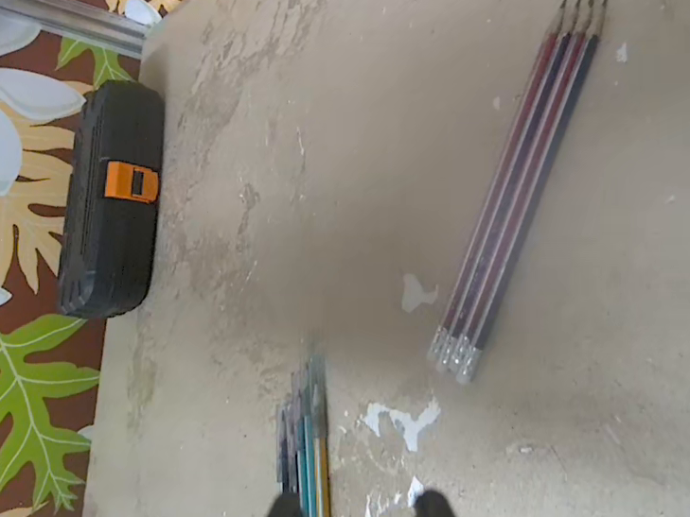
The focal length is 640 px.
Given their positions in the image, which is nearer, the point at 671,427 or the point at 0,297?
the point at 671,427

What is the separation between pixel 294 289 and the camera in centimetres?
47.3

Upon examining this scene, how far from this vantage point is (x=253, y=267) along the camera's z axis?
1.739ft

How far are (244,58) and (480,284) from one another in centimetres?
36.2

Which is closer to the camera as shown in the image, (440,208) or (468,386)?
(468,386)

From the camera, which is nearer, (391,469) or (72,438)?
(391,469)

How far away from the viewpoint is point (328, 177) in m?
0.45

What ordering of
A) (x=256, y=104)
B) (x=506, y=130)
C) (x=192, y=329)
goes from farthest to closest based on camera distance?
(x=192, y=329)
(x=256, y=104)
(x=506, y=130)

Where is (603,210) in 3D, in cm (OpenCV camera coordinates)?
(11.4, -2.1, 27.9)

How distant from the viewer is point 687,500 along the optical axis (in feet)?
0.80

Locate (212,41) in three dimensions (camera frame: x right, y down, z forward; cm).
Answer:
(-14.1, -21.8, 65.7)

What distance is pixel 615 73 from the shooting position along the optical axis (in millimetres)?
277

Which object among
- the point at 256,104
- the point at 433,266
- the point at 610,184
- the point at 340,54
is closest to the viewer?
the point at 610,184

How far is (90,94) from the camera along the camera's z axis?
2.750ft

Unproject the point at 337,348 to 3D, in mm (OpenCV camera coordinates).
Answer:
(-4, 52, 427)

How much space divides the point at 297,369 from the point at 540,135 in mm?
232

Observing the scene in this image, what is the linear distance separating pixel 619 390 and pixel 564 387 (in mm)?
26

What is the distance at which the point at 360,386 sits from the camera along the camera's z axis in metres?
0.40

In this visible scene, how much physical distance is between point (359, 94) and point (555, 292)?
20.3cm

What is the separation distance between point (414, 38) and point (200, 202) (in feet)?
1.03

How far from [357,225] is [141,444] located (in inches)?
15.13

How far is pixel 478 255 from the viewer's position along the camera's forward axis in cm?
32.9

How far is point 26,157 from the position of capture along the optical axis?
2.701 ft
